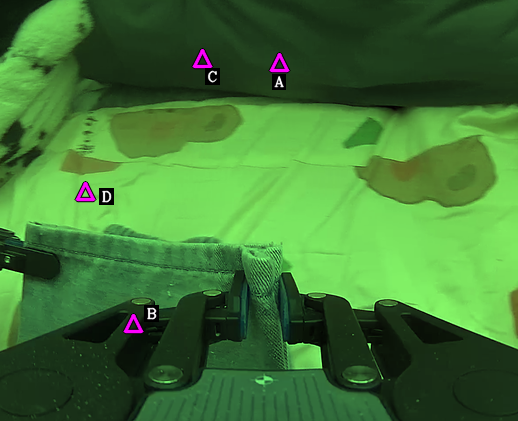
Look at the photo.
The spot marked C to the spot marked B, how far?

41.2 cm.

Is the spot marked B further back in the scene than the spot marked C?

No.

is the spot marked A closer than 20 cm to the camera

No.

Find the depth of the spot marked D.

40.0 cm.

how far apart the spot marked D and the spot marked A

30.6 cm.

